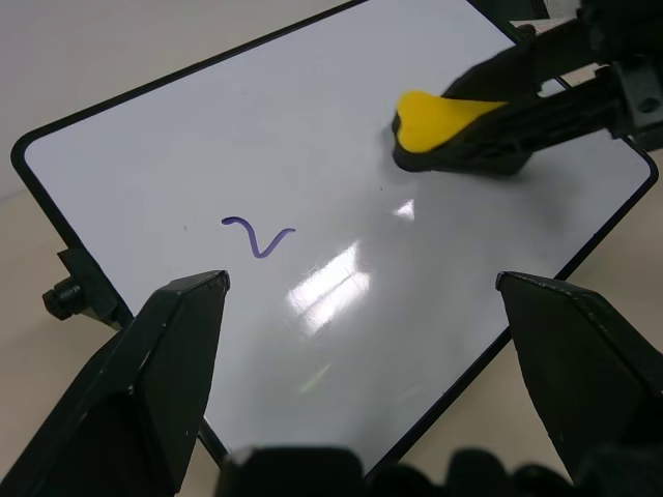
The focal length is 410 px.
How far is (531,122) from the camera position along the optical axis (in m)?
0.16

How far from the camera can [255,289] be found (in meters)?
0.17

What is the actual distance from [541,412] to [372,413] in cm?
8.2

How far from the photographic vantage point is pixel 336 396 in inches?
6.16

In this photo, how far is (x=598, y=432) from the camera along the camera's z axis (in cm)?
6.8

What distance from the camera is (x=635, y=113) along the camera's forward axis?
15.1 cm

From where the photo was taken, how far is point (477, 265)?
0.19m

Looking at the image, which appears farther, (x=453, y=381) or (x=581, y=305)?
(x=453, y=381)

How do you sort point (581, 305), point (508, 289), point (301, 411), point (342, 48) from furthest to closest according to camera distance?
point (342, 48) > point (301, 411) > point (508, 289) > point (581, 305)

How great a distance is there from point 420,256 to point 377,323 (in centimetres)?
3.9

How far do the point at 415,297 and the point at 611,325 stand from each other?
0.11 meters

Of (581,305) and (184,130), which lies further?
(184,130)

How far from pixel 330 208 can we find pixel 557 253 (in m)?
0.12

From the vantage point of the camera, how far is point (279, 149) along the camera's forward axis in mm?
195

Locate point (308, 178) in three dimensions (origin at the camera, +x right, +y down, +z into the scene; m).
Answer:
(-0.011, -0.034, 0.192)

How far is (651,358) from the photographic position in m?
0.06

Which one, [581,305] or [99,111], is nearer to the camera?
[581,305]

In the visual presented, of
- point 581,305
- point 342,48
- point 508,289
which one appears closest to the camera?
point 581,305

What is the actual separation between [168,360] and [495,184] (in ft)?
0.62

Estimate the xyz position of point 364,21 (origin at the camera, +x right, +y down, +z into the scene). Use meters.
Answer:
(0.019, -0.140, 0.244)

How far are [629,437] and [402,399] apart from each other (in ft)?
0.34

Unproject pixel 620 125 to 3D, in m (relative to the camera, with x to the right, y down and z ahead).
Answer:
(0.114, -0.050, 0.158)

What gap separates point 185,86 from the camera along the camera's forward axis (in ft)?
0.66
